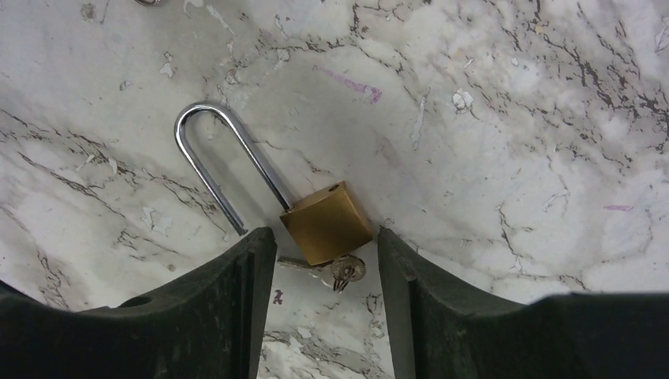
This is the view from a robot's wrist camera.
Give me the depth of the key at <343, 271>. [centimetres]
approximately 15.5 centimeters

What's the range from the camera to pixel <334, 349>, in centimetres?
approximately 18.3 centimeters

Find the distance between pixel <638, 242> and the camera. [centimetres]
approximately 14.7 centimeters

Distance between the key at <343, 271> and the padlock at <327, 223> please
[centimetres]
approximately 2.8 centimeters

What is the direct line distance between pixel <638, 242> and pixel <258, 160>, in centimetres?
approximately 16.7 centimeters

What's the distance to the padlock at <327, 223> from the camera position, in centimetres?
approximately 14.0 centimeters

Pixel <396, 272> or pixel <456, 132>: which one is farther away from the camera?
pixel <456, 132>

